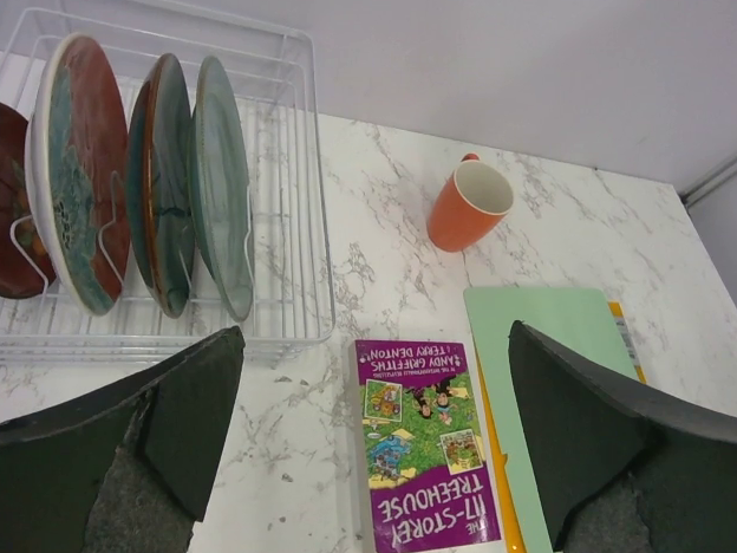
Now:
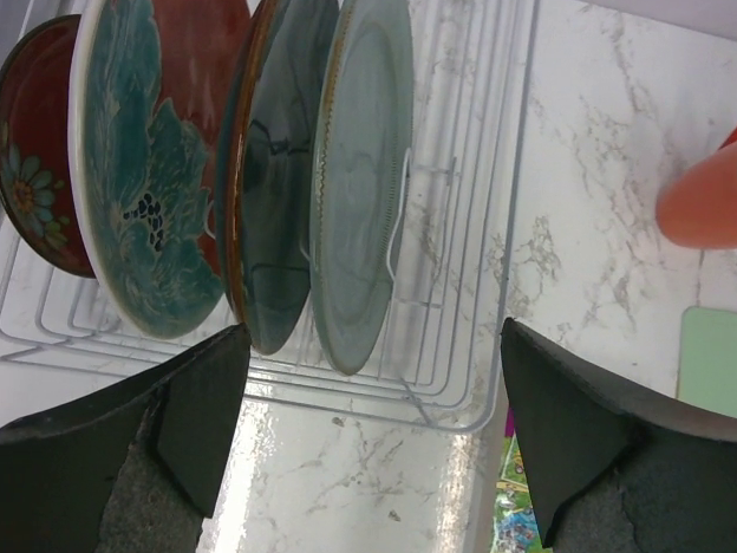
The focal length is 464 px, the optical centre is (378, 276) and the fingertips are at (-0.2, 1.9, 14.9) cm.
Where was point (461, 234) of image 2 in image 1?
[297, 258]
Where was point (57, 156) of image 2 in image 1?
out of view
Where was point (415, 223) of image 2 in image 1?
[262, 256]
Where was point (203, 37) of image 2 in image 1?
[93, 112]
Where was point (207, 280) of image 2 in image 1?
[99, 290]
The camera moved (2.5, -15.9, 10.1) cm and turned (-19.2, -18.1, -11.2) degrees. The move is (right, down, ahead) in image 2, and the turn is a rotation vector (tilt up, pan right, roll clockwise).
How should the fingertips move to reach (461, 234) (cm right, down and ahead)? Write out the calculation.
Same point in image 1: (297, 258)
Lens distortion: small
Corrected for the turn = (297, 258) rotated by (19.2, 18.1, 11.2) degrees = (467, 92)
Disparity in y = 92 - 234 = -142 px
Pixels from centre = 92 - 276 = -184 px
Depth = (focal length * move down - pixels from centre * move ahead) / disparity = (464 * (-15.9) - (-184) * 10.1) / (-142) = (-7377.6 - (-1858.4)) / (-142) = -5519.2 / (-142) = 38.9 cm
Right of the camera = (x - centre x) * depth / focal length = (461 - 378) * 38.9 / 464 = 7.0 cm
Down from the camera = (y - centre y) * depth / focal length = (234 - 276) * 38.9 / 464 = -3.5 cm
From the fingertips = (right, down, depth) - fingertips = (7.0, -3.5, 38.9) - (-0.2, 1.9, 14.9) = (7.2, -5.4, 24.0) cm
Would the fingertips close on that exact spot? no
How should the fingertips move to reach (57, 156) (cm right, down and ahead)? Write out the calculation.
Same point in image 1: out of view, so can't triangulate
Depth by eye: about 26.0 cm
Right of the camera: about -18.3 cm
Down from the camera: about -6.8 cm
From the fingertips = (right, down, depth) - fingertips = (-18.3, -6.8, 26.0) - (-0.2, 1.9, 14.9) = (-18.1, -8.7, 11.1) cm
Would the fingertips close on that exact spot? no
